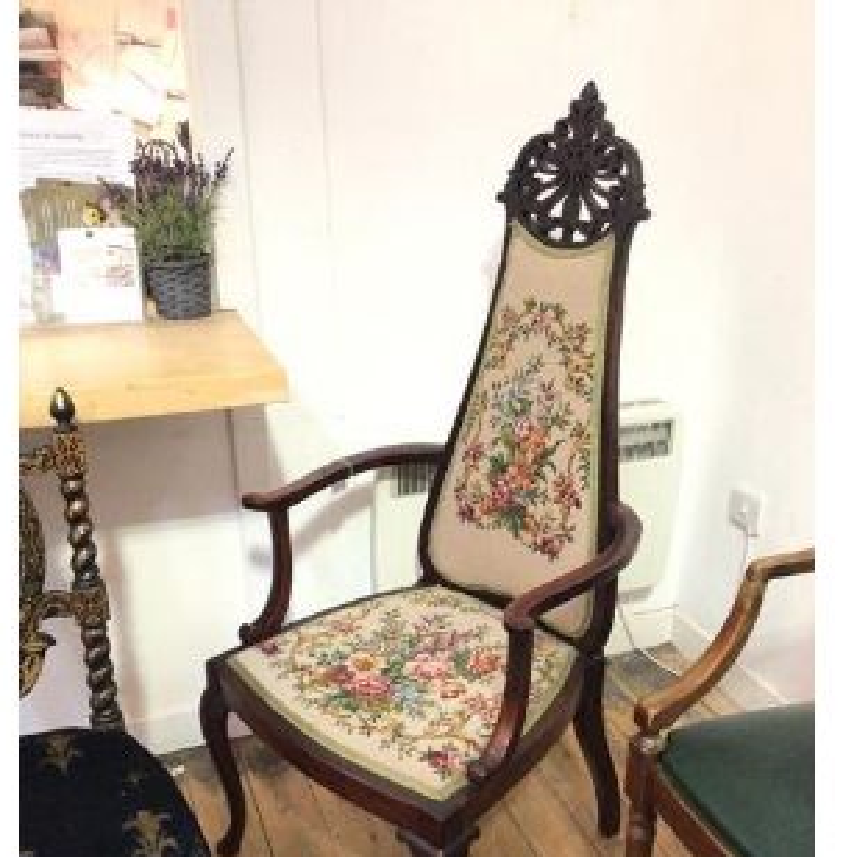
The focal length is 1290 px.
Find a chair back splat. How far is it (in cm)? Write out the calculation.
Position in the image: (543, 382)
Endpoints: (505, 599), (588, 87)
Size in pixels = √((588 - 505)² + (599 - 87)²) = 519 px
Real size ≈ 81.9 cm
Distance = focal length × real size / size in pixels = 1290 × 81.9 / 519 = 203.6 cm
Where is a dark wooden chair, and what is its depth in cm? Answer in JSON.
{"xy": [485, 560], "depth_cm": 213.9}
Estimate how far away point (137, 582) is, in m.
2.344
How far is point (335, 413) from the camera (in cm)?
236.0
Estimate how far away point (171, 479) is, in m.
2.284
